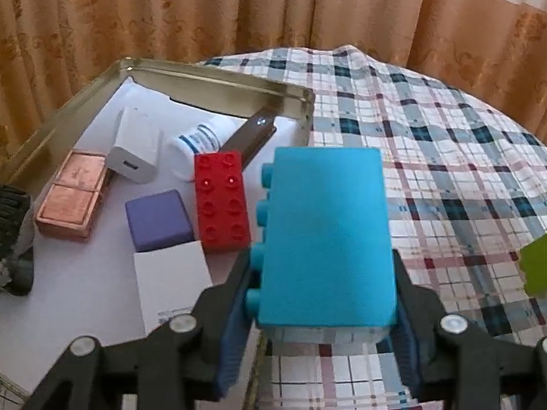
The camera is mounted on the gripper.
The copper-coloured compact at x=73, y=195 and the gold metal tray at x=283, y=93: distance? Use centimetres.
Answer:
19.4 centimetres
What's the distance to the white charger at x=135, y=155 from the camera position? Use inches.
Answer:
8.7 inches
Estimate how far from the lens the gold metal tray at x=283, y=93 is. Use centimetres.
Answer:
30.3 centimetres
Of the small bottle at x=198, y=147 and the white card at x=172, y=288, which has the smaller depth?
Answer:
the white card
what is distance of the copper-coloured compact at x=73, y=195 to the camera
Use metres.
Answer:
0.194 metres
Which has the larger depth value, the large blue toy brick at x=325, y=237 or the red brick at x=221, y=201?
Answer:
the red brick
